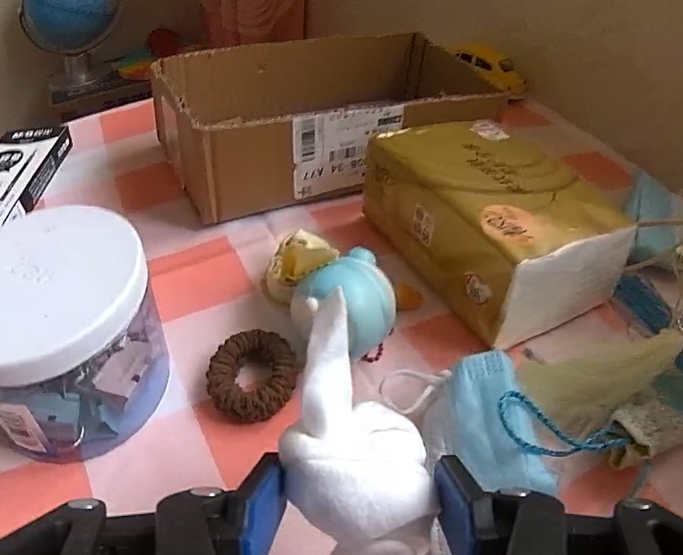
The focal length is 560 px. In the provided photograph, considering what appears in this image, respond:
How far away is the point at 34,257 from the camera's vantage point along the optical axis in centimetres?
21.7

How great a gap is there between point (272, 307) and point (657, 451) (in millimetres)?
205

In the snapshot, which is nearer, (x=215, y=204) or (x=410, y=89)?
(x=215, y=204)

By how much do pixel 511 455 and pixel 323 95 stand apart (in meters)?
0.356

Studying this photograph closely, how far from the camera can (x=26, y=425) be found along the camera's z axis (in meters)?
0.199

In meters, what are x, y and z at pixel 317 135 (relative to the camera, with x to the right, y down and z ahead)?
(-0.015, -0.086, 0.333)

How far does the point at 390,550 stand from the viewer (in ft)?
0.402

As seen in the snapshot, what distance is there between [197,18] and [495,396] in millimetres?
1262

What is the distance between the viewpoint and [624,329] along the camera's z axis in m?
0.294

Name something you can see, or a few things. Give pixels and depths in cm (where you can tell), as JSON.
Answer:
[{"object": "blue face mask", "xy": [488, 422], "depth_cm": 20.4}, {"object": "white cloth", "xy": [358, 468], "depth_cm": 12.8}, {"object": "tasselled sachet", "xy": [647, 416], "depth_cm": 21.7}, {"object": "blue toy", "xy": [350, 301]}, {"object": "white-lidded jar", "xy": [48, 324], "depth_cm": 18.9}, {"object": "brown scrunchie", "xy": [252, 373], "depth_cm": 26.2}]

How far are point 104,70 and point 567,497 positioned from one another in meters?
1.182

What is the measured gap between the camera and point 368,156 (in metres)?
0.329

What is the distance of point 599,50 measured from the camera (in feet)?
1.491

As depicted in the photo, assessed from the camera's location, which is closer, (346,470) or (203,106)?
(346,470)

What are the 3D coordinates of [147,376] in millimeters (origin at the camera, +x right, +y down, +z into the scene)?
(-87, 43, 237)

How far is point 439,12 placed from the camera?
0.638 m

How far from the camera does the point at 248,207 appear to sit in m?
0.346

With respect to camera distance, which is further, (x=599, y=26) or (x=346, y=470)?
(x=599, y=26)
